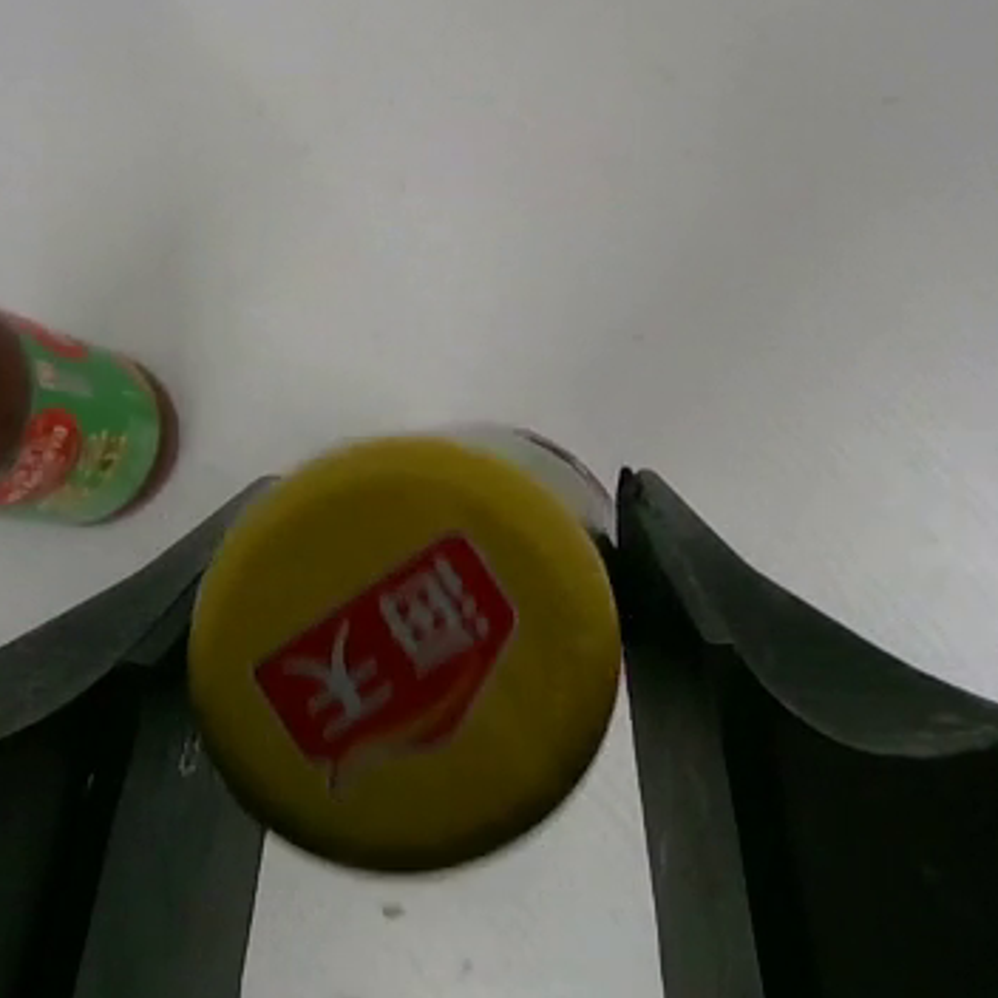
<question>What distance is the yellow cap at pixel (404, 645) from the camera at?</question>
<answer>8.2 cm</answer>
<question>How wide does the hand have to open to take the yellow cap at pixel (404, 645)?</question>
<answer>3.2 cm</answer>
